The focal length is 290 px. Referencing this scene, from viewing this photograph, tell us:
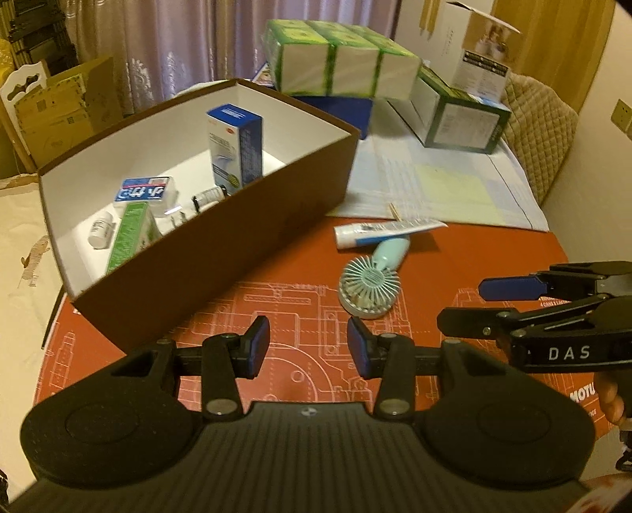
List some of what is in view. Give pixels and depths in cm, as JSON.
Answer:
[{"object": "blue box", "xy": [340, 107], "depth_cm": 47.5}, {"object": "blue carton", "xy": [237, 146], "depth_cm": 32.4}, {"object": "brown box", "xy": [253, 253], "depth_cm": 31.2}, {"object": "mint handheld fan", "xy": [369, 284], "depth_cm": 29.3}, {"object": "green carton", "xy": [128, 237], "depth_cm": 27.1}, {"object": "red mat", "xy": [474, 261], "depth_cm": 37.3}]

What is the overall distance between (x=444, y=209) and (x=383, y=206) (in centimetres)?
10.7

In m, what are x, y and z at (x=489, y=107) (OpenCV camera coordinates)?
(0.371, -0.296, 0.471)

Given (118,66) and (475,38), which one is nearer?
(475,38)

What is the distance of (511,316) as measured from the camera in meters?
0.12

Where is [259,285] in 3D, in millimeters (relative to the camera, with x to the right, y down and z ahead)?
(-54, 38, 321)

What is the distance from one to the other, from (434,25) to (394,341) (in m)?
1.15

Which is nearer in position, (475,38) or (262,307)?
(262,307)

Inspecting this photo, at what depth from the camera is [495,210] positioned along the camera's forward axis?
1.464 ft

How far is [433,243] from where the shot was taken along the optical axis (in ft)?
1.27

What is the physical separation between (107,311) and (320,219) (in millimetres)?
283

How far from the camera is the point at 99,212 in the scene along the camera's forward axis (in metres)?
0.36

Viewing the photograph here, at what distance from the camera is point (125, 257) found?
25.5 cm

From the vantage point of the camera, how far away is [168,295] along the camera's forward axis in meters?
0.24

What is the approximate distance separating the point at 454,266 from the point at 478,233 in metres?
0.10

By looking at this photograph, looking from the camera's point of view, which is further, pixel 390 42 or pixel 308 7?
pixel 308 7

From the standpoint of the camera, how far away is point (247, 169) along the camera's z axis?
1.175ft

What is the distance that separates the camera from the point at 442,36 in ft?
1.51
